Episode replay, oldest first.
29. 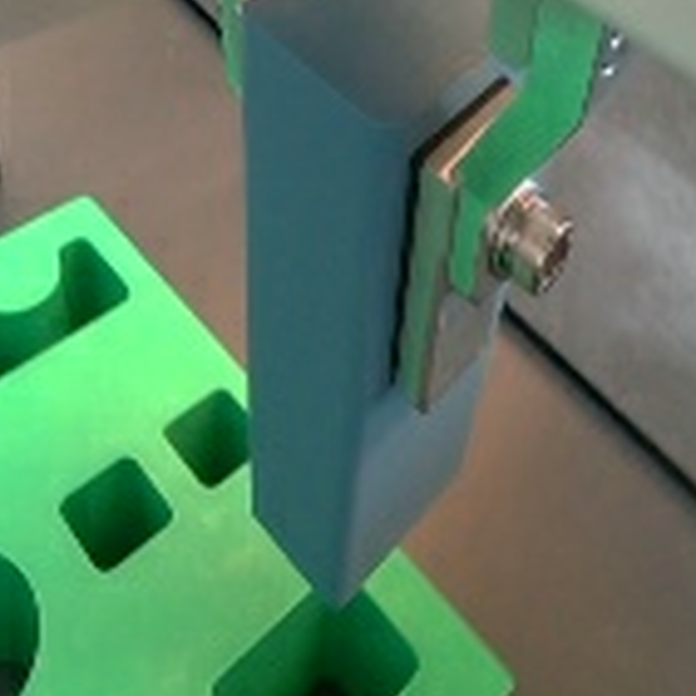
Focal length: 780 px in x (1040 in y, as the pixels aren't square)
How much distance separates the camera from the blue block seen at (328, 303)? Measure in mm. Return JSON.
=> {"answer_mm": 141}
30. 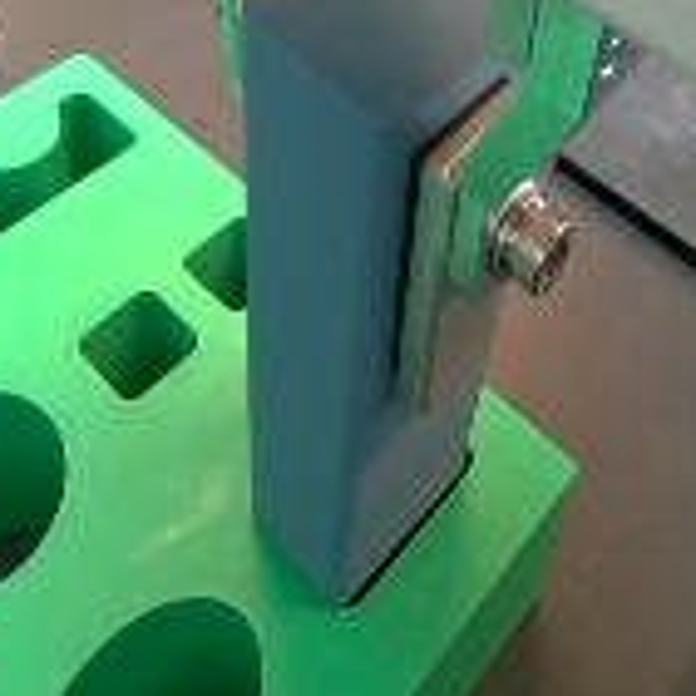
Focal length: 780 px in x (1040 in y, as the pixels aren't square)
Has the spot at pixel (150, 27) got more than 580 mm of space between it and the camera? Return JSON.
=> {"answer": false}
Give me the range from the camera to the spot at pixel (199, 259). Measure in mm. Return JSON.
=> {"answer_mm": 251}
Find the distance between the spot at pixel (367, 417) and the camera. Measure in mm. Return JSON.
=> {"answer_mm": 145}
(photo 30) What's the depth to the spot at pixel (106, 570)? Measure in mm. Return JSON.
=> {"answer_mm": 182}
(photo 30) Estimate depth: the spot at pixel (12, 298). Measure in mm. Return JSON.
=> {"answer_mm": 232}
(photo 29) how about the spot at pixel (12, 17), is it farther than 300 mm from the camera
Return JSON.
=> {"answer": true}
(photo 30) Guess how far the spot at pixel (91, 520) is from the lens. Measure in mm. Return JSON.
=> {"answer_mm": 189}
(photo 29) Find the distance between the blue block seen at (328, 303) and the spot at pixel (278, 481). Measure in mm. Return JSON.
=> {"answer_mm": 46}
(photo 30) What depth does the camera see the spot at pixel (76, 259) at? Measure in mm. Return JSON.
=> {"answer_mm": 243}
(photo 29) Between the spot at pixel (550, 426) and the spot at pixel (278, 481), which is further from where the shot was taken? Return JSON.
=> {"answer": "spot at pixel (550, 426)"}
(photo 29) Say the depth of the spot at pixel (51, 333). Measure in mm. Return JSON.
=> {"answer_mm": 296}
